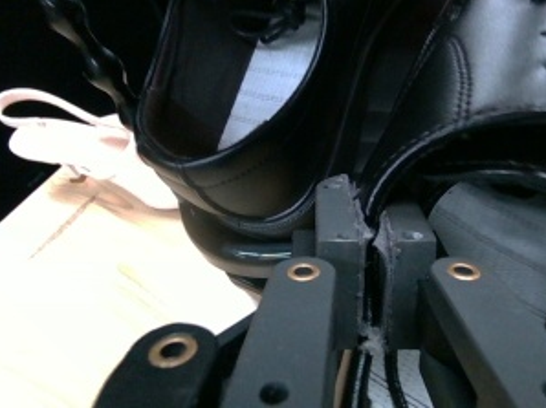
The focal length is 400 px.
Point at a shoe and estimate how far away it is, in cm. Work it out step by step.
Location: (92, 147)
Edges: (76, 174), (97, 118)
Apparent span = sqrt((97 - 76)**2 + (174 - 118)**2) = 60 px
True span ~ 5.8 cm
Depth = focal length * true span / apparent span = 400 * 5.8 / 60 = 38.7 cm
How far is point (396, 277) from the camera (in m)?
0.08
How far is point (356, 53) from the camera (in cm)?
19.0
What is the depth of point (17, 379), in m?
0.31
